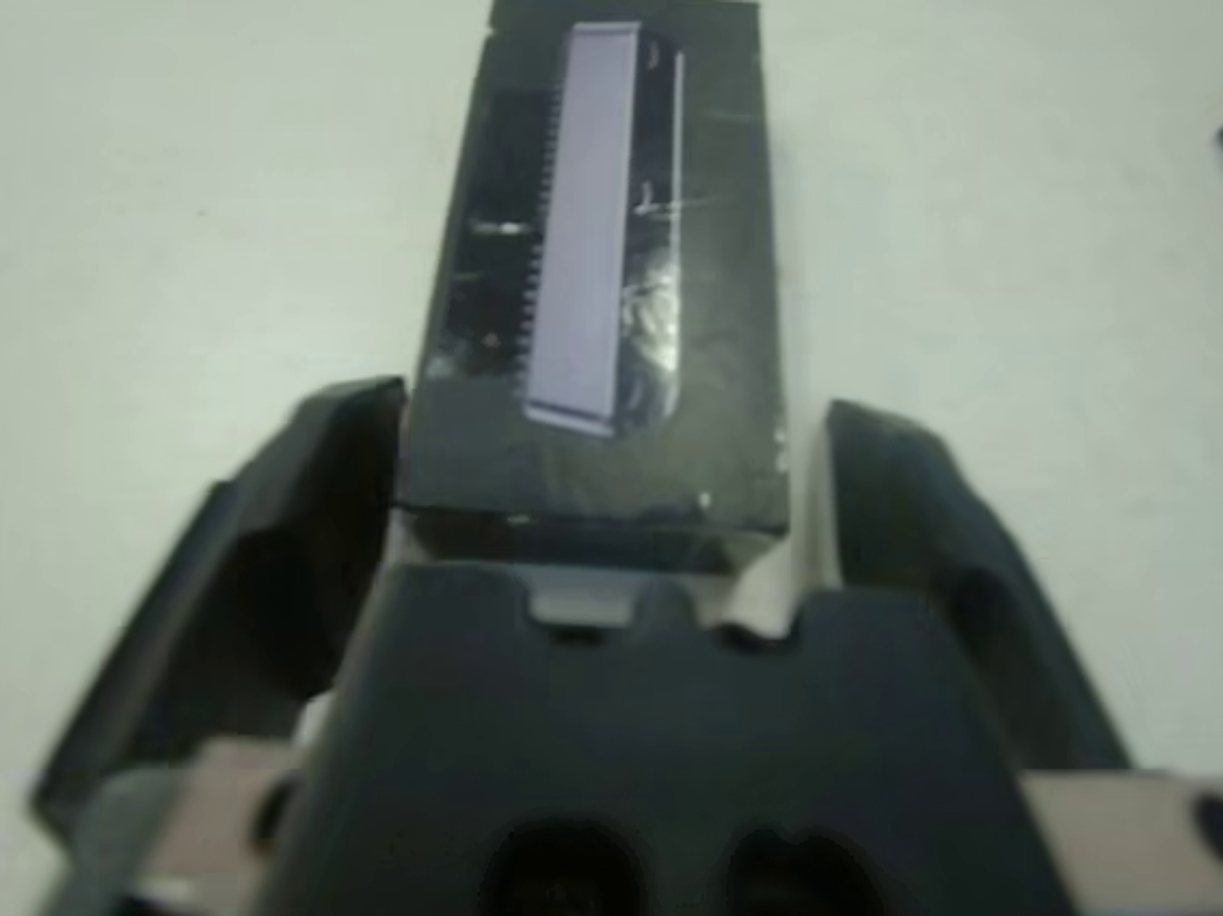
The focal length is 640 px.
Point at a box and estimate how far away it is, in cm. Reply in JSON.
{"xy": [597, 420], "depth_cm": 8.9}
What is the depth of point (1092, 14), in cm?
17.3
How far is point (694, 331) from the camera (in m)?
0.10
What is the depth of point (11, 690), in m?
0.09
